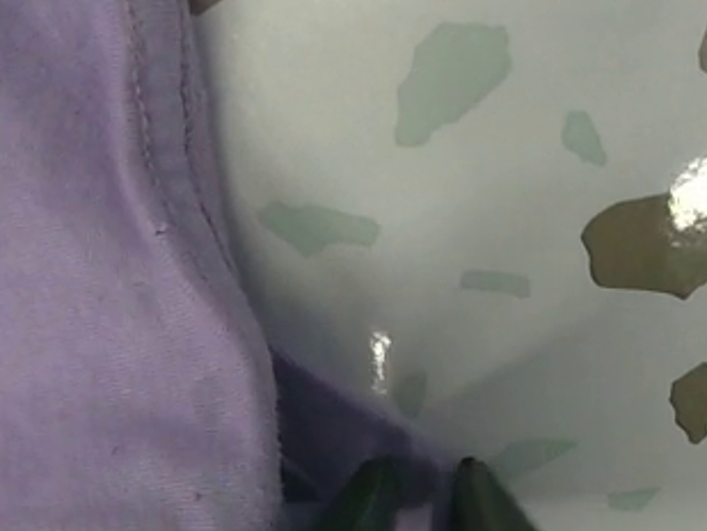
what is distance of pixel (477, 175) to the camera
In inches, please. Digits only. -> 5.2
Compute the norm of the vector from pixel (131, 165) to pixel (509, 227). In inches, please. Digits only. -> 2.1
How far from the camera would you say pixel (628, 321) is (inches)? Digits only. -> 5.3
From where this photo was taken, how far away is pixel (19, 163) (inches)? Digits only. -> 5.2
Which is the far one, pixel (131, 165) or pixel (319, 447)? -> pixel (319, 447)
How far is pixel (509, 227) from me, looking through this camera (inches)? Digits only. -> 5.2
